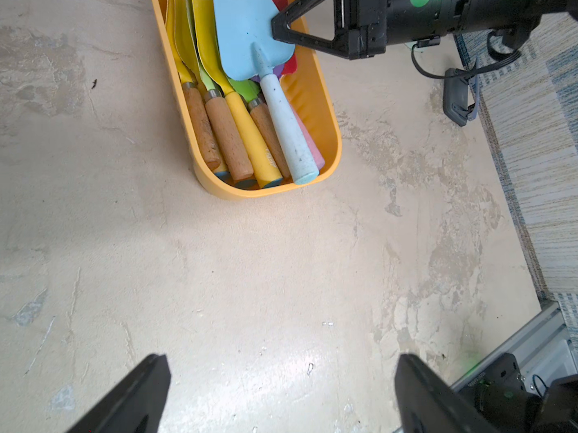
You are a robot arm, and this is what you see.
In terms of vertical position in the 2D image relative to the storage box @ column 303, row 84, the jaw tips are further down.
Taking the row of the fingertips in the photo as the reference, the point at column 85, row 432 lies below it.
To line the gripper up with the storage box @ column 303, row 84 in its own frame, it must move 6.8 cm up.
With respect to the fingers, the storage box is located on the right.
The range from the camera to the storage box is 33.0 cm.
